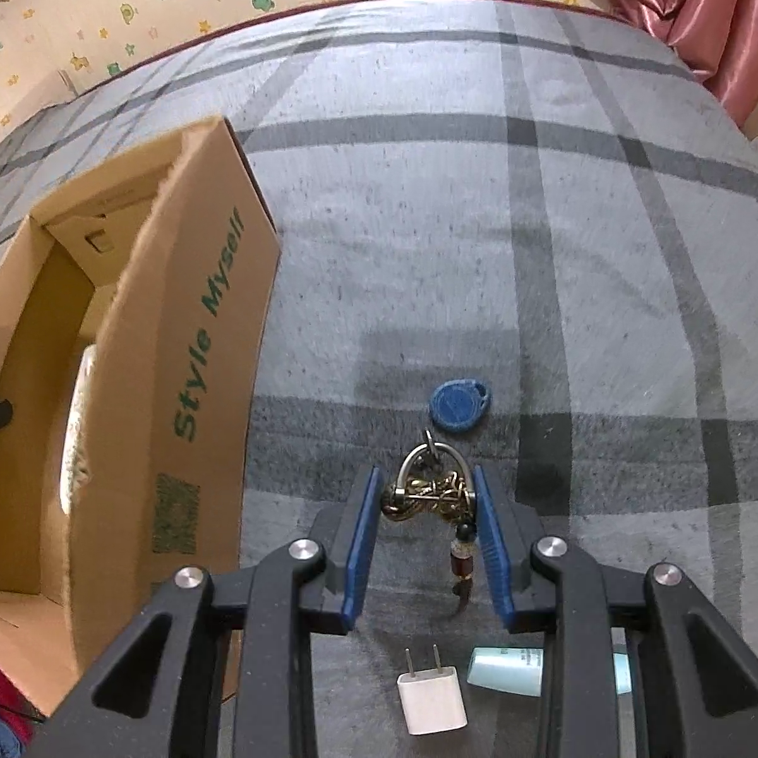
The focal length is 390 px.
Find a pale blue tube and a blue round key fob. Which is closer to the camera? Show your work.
Pale blue tube: at (507, 669), depth ~ 13.5 cm
Blue round key fob: at (457, 409), depth ~ 20.2 cm
Comparison: 13.5 < 20.2
Closer: pale blue tube
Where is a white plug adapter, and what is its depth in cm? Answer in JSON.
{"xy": [430, 698], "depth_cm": 12.8}
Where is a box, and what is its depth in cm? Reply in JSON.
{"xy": [206, 341], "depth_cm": 16.1}
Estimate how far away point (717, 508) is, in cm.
16.8
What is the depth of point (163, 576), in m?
0.11
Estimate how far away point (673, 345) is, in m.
0.21
